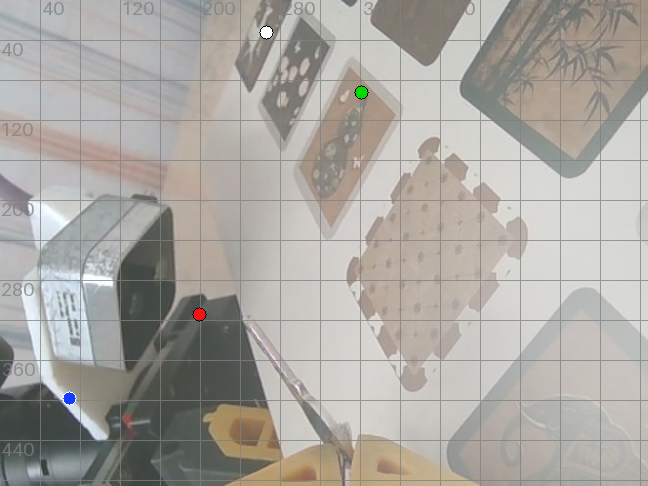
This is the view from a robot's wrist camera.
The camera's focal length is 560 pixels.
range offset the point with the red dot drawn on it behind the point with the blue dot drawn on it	5.0 cm
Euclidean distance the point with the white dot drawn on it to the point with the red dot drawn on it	11.6 cm
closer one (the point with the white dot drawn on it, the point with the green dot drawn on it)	the point with the green dot drawn on it
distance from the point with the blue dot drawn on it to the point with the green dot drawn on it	13.4 cm
